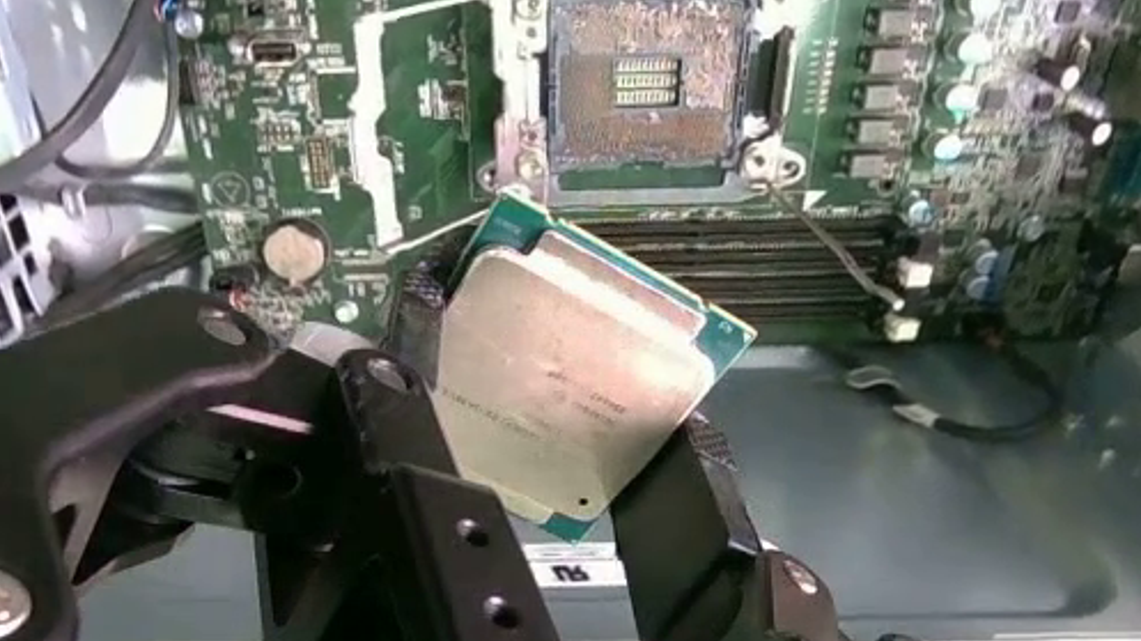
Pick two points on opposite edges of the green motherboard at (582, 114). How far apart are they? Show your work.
Actual size: about 28.1 cm
Opposite edges: (184, 114), (1107, 114)
Size in pixels = 1107 - 184 = 923 px
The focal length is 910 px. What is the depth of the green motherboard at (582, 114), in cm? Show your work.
Distance from the camera = focal length * actual size / size in pixels = 910 * 28.1 / 923 = 27.7 cm
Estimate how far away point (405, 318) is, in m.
0.140
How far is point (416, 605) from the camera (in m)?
0.081
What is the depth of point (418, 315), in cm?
14.0
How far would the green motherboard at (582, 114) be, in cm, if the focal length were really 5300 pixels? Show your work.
Distance from the camera = focal length * actual size / size in pixels = 5300 * 28.1 / 923 = 161.4 cm
